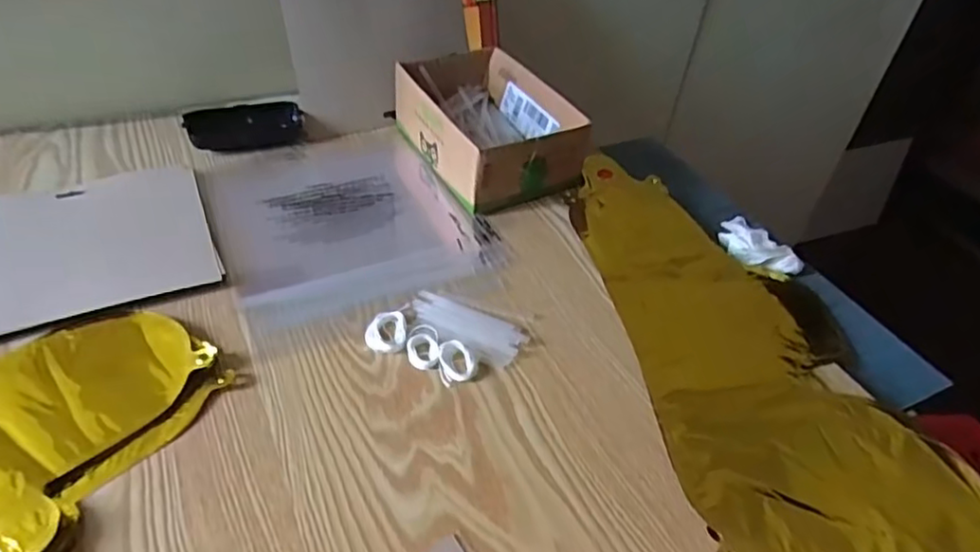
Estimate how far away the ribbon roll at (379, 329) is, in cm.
47.2
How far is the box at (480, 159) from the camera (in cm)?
64.4
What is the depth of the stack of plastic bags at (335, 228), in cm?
58.8
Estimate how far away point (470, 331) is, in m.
0.484
